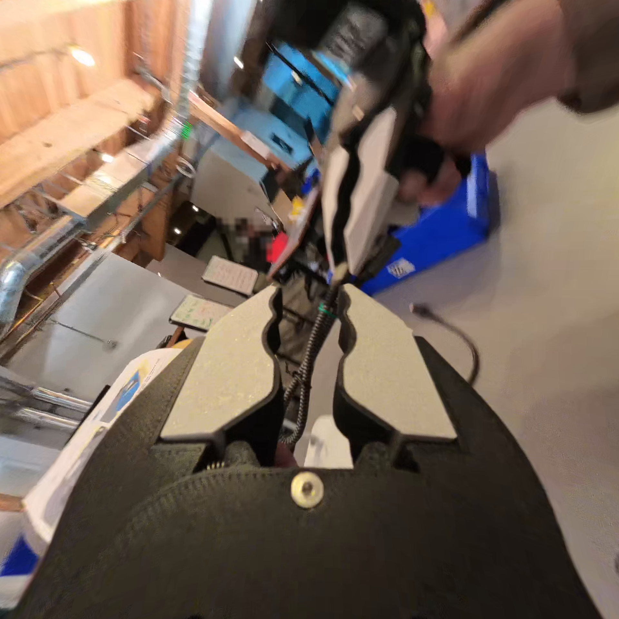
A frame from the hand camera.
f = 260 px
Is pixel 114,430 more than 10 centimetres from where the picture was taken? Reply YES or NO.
NO
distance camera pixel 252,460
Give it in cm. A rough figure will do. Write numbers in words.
six centimetres
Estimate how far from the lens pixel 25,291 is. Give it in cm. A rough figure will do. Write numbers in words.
two hundred ninety-six centimetres
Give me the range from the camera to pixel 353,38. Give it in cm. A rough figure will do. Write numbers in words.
seventeen centimetres
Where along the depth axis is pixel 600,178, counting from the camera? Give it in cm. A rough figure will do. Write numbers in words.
twenty-eight centimetres
